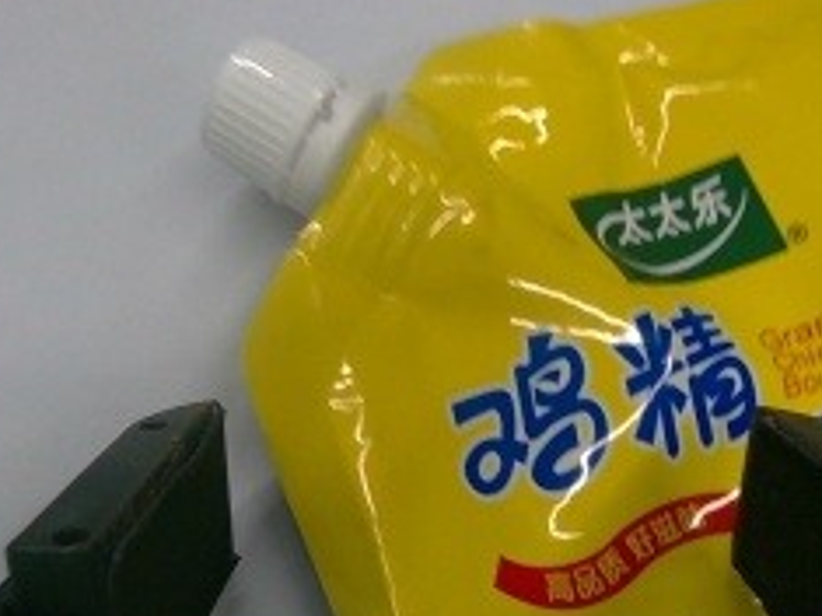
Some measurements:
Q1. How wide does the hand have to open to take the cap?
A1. about 0.021 meters

